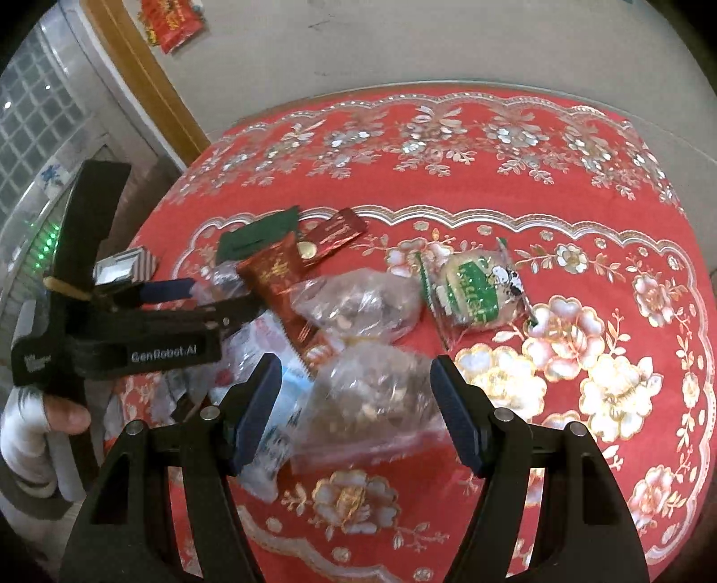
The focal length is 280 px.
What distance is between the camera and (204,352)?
12.0cm

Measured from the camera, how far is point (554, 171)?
198 millimetres

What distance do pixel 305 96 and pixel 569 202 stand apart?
54.2 centimetres

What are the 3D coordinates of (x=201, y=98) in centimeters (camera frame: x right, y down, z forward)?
(-40.8, -51.8, 50.9)

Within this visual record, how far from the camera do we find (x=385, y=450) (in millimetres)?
119

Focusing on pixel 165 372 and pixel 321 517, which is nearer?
pixel 321 517

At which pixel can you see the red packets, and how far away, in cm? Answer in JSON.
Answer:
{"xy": [278, 274], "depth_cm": 18.3}

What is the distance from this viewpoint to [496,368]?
142 millimetres

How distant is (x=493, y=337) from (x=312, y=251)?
0.479ft

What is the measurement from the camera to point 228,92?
19.22 inches

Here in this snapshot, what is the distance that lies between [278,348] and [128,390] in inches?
8.57

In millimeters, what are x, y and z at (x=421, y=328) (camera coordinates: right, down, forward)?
(41, 22, 169)

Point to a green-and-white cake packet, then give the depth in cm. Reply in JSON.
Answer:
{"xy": [475, 287], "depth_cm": 14.7}

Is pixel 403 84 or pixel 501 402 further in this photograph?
pixel 403 84

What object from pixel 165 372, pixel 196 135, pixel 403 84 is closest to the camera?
pixel 165 372

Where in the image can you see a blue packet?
[282,404]

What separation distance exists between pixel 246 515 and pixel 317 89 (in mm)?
659

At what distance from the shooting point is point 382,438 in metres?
0.118

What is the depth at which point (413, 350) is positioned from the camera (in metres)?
0.163

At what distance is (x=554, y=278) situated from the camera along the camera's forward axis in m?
0.154
